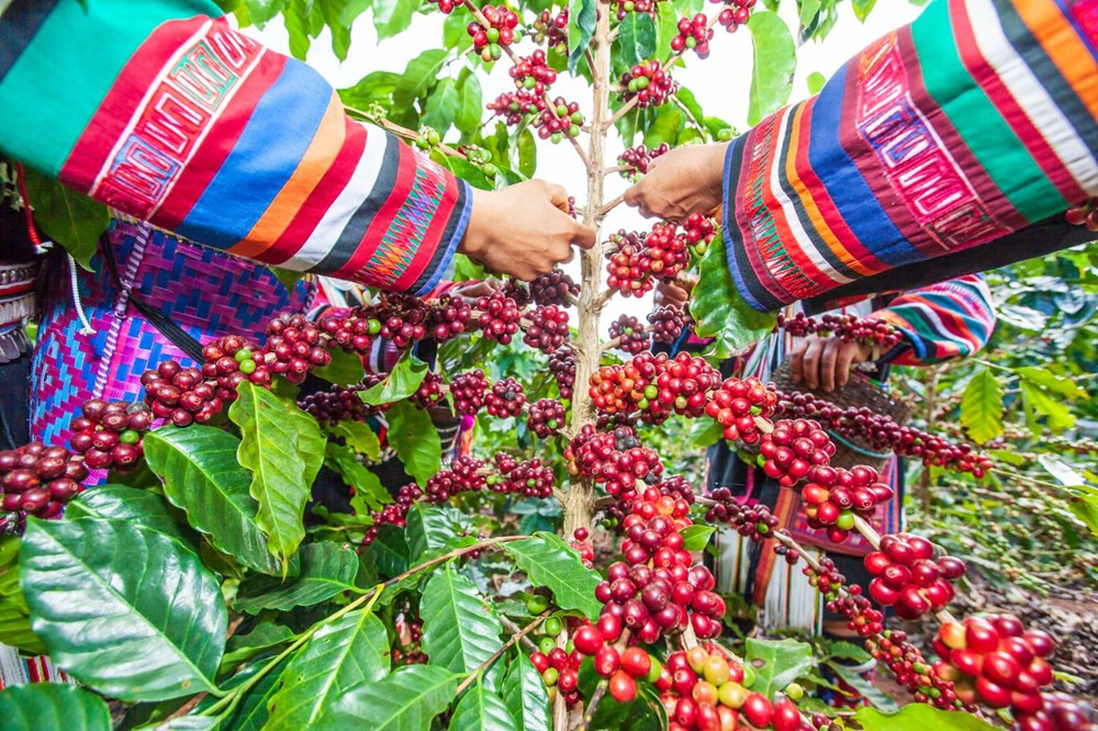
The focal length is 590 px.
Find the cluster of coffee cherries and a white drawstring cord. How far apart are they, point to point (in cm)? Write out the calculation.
Cluster of coffee cherries: at (884, 433), depth ~ 77.7 cm
White drawstring cord: at (77, 299), depth ~ 68.5 cm
Offset across the image ~ 100.2 cm
Depth offset = 77.7 - 68.5 = 9.2 cm
Straight-line distance = sqrt(offset across the image**2 + depth offset**2) = sqrt(100.2**2 + 9.2**2) = 100.6 cm
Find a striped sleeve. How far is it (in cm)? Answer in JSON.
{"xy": [941, 321], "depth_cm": 97.7}
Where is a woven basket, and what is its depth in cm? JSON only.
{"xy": [856, 400], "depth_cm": 108.8}
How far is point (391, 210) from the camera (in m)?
0.570
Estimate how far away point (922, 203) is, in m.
0.469
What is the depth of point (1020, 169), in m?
0.434
